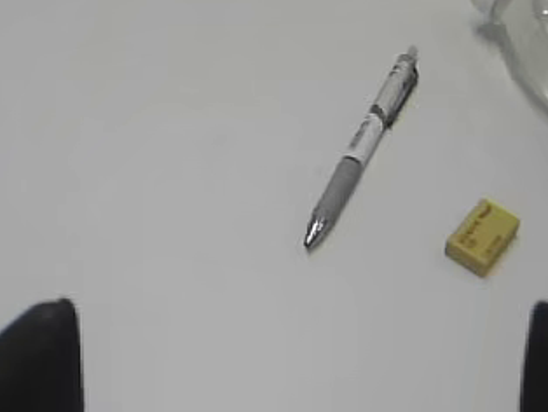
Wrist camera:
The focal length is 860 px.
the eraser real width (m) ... 0.023
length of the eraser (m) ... 0.035
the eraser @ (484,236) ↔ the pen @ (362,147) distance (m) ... 0.078
